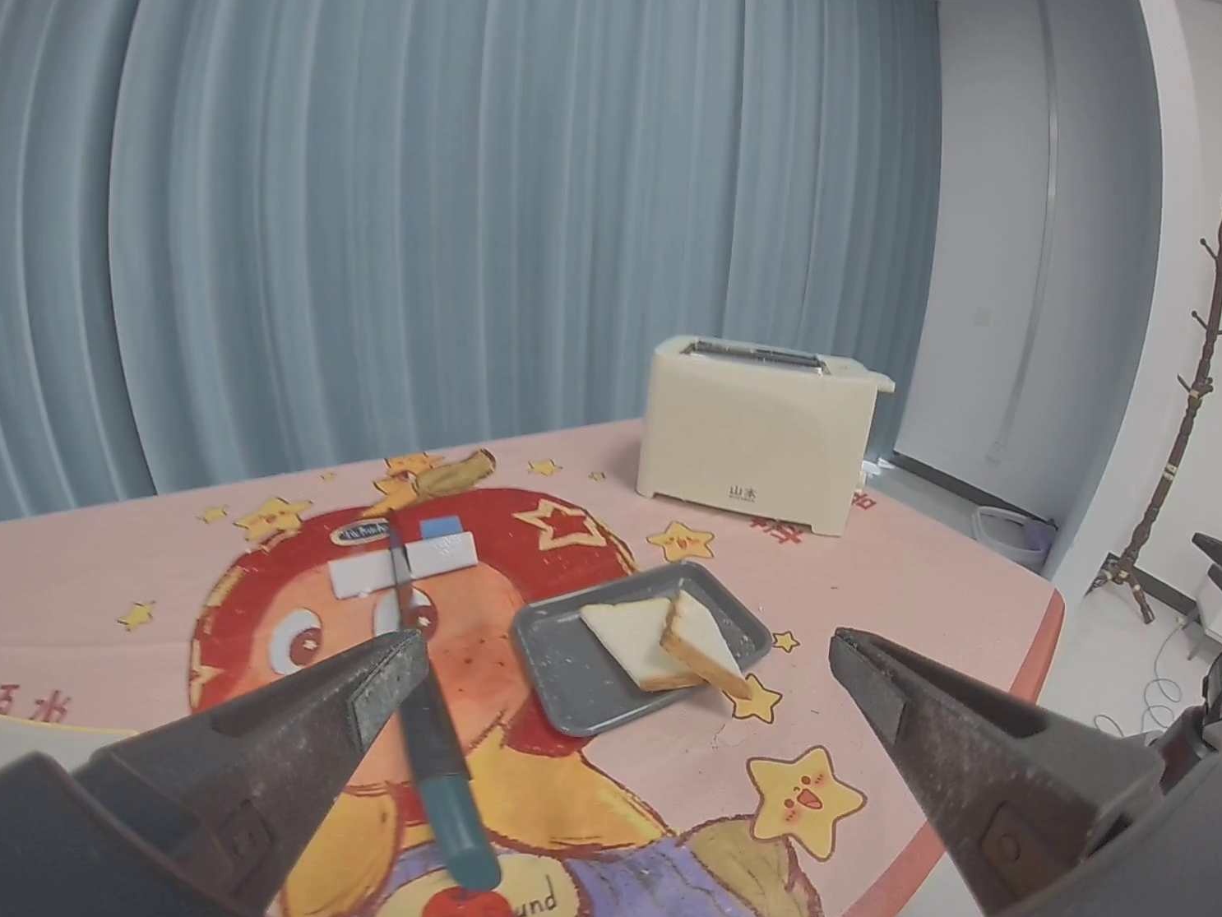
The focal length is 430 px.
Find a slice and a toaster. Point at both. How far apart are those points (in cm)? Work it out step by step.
Slice: pixel (627, 627), depth ≈ 27.0 cm
Toaster: pixel (753, 429), depth ≈ 39.3 cm
Offset in the image plane ≈ 18.0 cm
Depth offset = 39.3 - 27.0 = 12.3 cm
Total distance = √(offset in the image plane² + depth offset²) = √(18.0² + 12.3²) = 21.8 cm
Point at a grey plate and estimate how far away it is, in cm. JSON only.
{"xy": [589, 697], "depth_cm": 22.7}
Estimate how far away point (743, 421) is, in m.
0.39
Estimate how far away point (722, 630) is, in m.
0.28
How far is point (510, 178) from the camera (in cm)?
89.6
